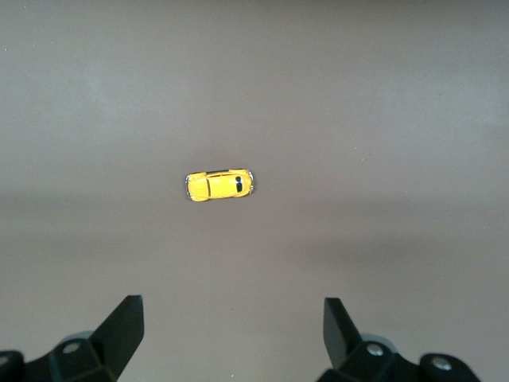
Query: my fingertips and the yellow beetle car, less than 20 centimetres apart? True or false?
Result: False.
